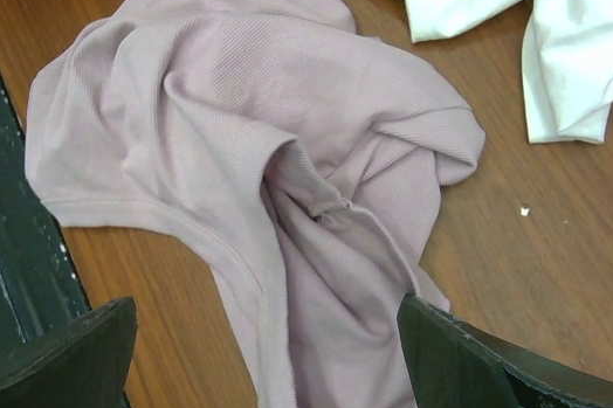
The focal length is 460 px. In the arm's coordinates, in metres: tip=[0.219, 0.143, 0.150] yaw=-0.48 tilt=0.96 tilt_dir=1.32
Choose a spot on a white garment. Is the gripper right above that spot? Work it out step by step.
White garment: at (579, 40)
Where the gripper would land: (330, 293)
Gap right in the image: about 0.123 m
Gap up in the image: about 0.123 m
Image right, in the arm's axes = (cos(yaw), sin(yaw)) = (cos(-0.48), sin(-0.48)) = (0.887, -0.462)
Image up, in the arm's axes = (-sin(yaw), cos(yaw)) = (0.462, 0.887)
Move = gap right * image right + gap up * image up = 0.123 * (0.887, -0.462) + 0.123 * (0.462, 0.887) = (0.166, 0.052) m
New position = tip + move = (0.219, 0.143) + (0.166, 0.052) = (0.385, 0.195) m
Length of the move = sqrt(0.166^2 + 0.052^2) = 0.174 m
Lined up (within 0.02 m)? 0.174 >= 0.02, so no
